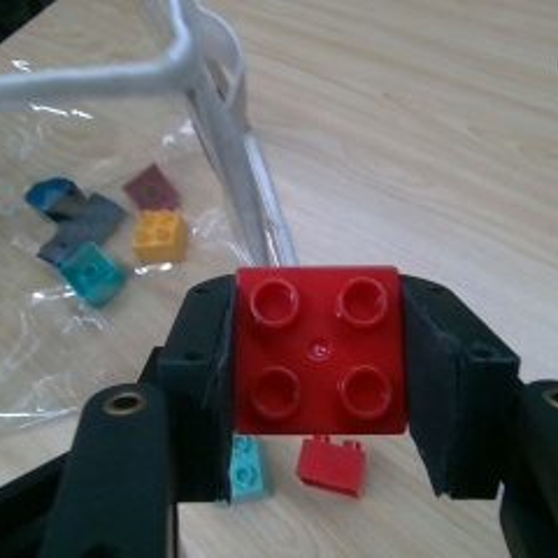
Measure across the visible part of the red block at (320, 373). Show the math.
Actual span ~ 3.2 cm
Edges: (320, 268), (320, 433)
Span in pixels = 433 - 268 = 165 px
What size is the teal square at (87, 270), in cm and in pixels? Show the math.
Actual span ~ 3.9 cm
Edges: (74, 255), (112, 297)
Span in pixels = sqrt((112 - 74)**2 + (297 - 255)**2) = 57 px
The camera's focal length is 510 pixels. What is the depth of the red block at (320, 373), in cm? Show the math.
Depth = focal length * actual span / span in pixels = 510 * 3.2 / 165 = 9.9 cm
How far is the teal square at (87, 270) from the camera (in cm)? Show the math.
Depth = focal length * actual span / span in pixels = 510 * 3.9 / 57 = 34.9 cm
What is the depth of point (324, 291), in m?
0.102
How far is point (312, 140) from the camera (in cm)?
39.7
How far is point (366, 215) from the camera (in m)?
0.353
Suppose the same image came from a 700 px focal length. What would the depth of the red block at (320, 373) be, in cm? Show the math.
Depth = focal length * actual span / span in pixels = 700 * 3.2 / 165 = 13.6 cm
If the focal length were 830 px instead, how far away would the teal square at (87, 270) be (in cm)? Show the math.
Depth = focal length * actual span / span in pixels = 830 * 3.9 / 57 = 56.8 cm
